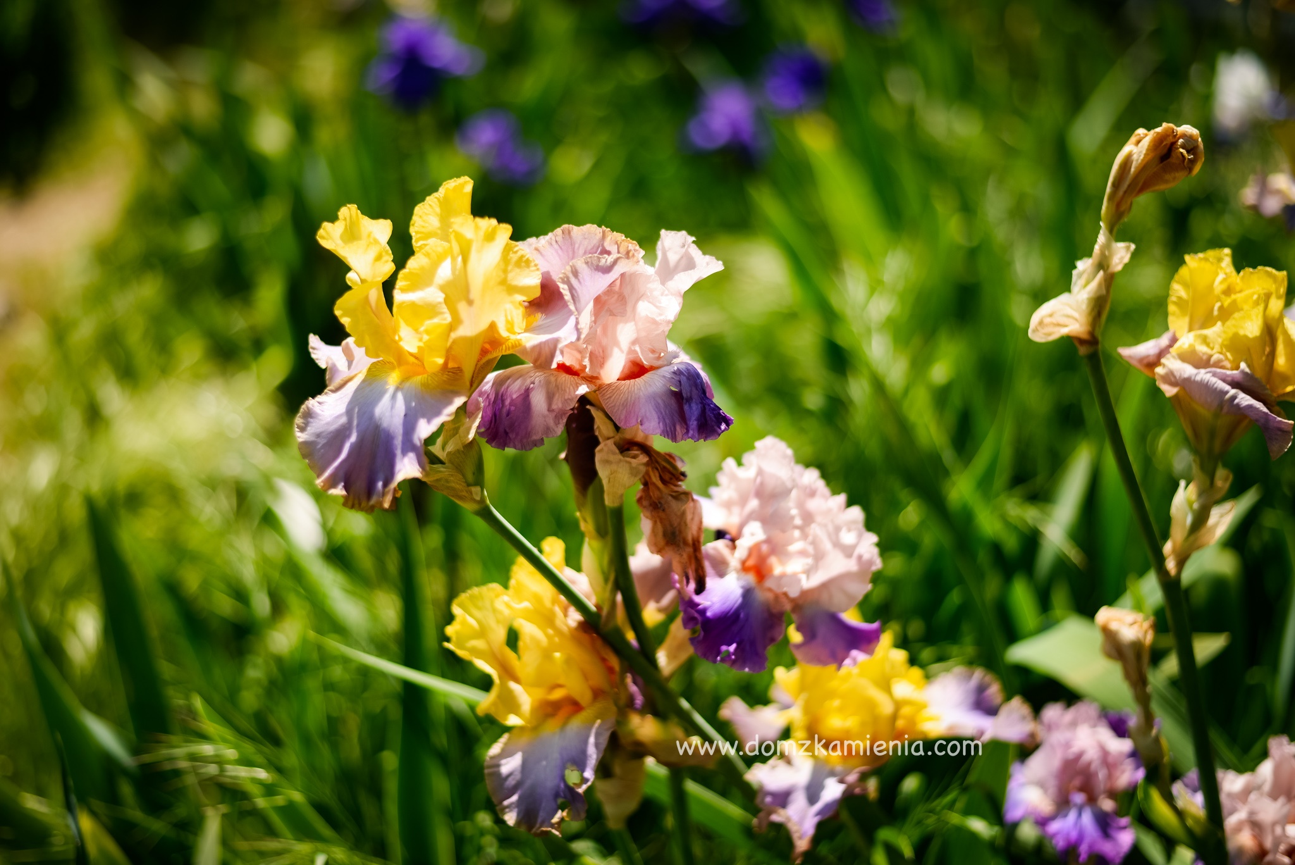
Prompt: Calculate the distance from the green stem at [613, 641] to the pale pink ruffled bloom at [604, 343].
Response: Around 0.135 m

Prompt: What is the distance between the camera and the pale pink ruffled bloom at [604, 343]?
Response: Around 0.511 m

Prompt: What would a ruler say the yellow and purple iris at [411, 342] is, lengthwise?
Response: Around 0.139 m

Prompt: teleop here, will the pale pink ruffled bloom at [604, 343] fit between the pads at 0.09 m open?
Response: No

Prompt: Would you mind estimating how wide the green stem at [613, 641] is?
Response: Around 0.008 m

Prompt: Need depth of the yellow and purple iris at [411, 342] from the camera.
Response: Around 0.519 m

